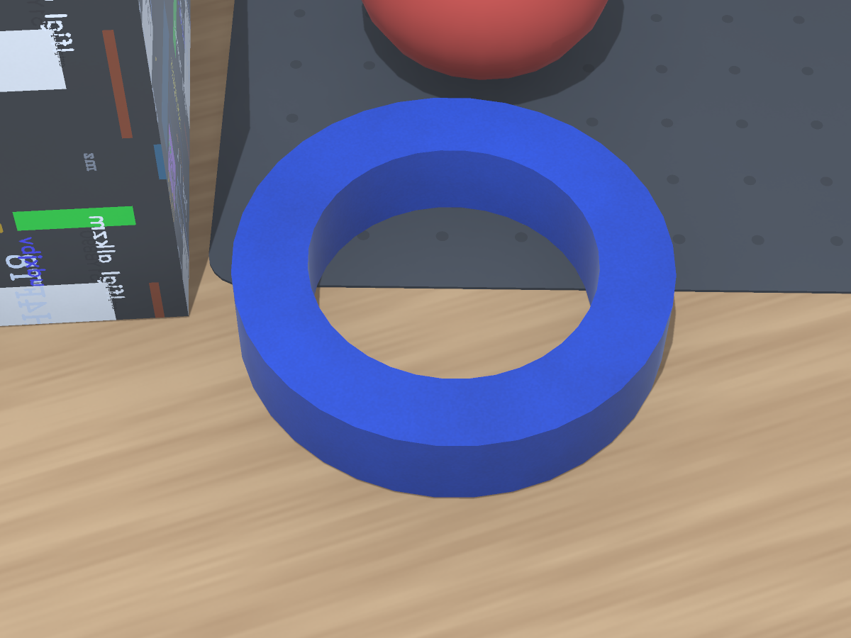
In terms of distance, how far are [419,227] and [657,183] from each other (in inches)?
2.77

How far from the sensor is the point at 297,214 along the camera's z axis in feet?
1.533

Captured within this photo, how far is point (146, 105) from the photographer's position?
41.1 cm

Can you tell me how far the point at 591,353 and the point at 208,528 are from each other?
0.344ft

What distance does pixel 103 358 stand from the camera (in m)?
0.469

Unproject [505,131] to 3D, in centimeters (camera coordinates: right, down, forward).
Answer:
(2.2, -5.2, 48.6)

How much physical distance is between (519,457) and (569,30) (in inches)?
5.26

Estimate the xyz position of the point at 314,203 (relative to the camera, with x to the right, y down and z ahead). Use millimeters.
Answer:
(-30, -31, 470)

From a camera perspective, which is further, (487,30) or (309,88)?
(309,88)

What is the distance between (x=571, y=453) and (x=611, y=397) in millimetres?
19

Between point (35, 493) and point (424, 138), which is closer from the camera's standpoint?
point (35, 493)

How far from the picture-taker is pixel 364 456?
437 mm

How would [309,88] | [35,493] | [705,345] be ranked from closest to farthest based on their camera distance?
[35,493]
[705,345]
[309,88]

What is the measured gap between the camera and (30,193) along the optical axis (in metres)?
0.433

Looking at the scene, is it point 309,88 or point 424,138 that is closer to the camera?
point 424,138

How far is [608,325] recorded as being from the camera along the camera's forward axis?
0.447 metres

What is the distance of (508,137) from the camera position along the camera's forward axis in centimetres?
48.5

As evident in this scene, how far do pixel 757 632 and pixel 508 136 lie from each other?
0.495 ft

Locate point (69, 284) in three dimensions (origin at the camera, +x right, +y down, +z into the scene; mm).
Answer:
(-93, -9, 462)

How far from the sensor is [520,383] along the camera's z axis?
1.430ft

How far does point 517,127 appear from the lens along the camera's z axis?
487mm

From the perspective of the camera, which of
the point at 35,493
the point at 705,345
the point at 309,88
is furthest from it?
the point at 309,88
